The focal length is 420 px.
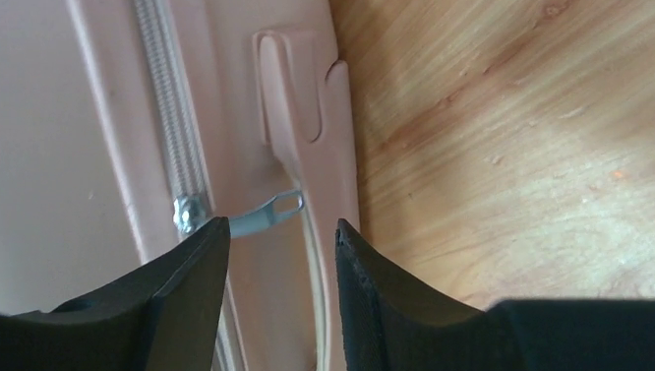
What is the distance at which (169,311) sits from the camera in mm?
73

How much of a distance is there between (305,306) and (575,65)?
0.15 meters

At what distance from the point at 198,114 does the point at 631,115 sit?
15.0 cm

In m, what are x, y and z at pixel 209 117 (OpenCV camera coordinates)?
(-0.041, -0.024, 0.143)

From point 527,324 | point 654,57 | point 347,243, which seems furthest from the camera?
point 654,57

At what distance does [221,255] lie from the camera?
12.3cm

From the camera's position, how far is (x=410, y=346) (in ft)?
0.16

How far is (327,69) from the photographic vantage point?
18.2 cm

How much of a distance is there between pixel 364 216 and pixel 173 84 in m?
0.16

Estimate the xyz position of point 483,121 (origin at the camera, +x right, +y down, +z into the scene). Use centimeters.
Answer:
(6.8, -2.8, 19.0)

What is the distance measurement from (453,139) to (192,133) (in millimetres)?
123

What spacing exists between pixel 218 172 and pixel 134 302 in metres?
0.08

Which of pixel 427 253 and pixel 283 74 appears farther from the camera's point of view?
pixel 427 253

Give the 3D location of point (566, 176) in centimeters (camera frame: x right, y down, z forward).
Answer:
(9.5, -0.4, 17.5)

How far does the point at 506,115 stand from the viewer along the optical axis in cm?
18.3

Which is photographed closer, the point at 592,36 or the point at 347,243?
the point at 347,243

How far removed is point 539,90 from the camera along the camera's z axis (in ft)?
0.56

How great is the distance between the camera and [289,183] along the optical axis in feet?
0.57

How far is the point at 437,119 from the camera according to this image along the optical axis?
0.675 ft

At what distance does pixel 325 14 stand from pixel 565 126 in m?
0.11

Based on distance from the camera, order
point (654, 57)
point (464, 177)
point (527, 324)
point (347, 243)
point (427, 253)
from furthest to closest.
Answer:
point (427, 253)
point (464, 177)
point (654, 57)
point (347, 243)
point (527, 324)

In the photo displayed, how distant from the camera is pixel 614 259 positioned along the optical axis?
0.572 ft

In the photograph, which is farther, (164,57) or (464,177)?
(464,177)
